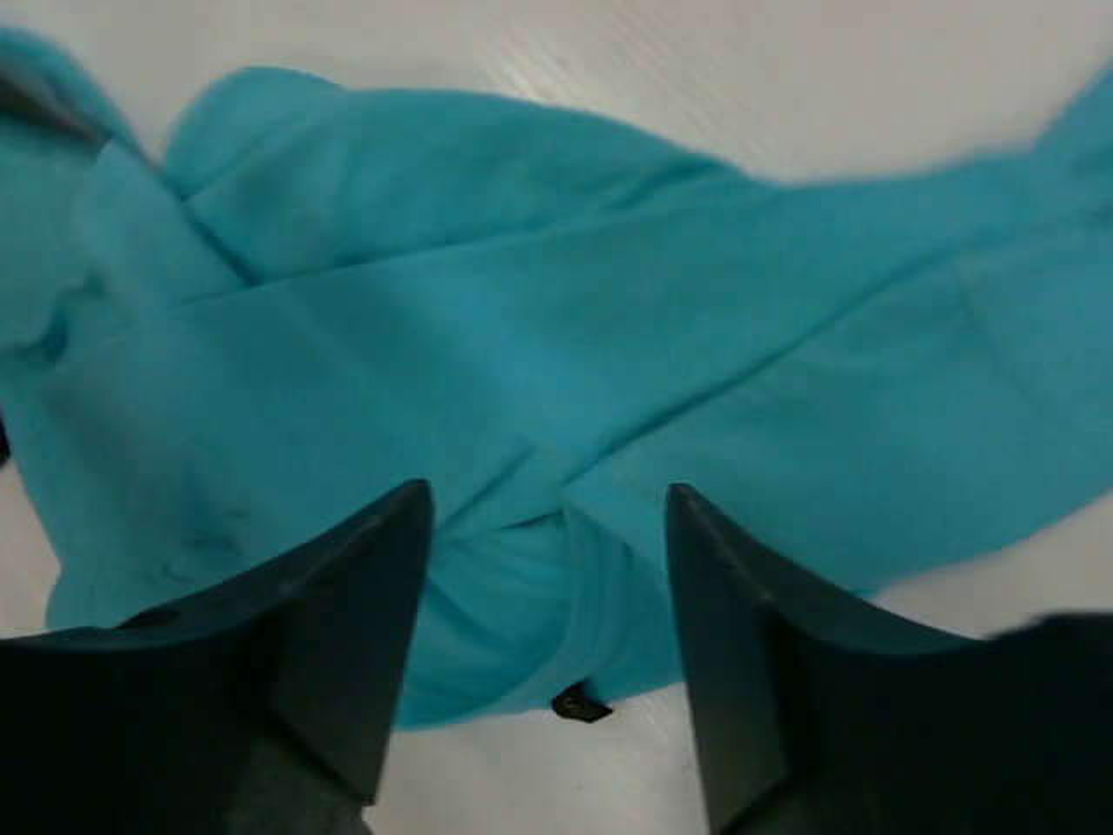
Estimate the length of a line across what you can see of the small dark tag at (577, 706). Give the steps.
Real span ≈ 1.5 cm
Edge pixels: (563, 692), (593, 721)
Span in the image = √((593 − 563)² + (721 − 692)²) = 42 px
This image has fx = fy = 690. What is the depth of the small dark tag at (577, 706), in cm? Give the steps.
Depth = focal length × real span / span in the image = 690 × 1.5 / 42 = 24.6 cm
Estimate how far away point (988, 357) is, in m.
0.208
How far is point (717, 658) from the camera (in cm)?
9.6
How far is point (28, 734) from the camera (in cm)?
4.5
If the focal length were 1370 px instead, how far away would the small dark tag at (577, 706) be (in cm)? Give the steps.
Depth = focal length × real span / span in the image = 1370 × 1.5 / 42 = 48.9 cm
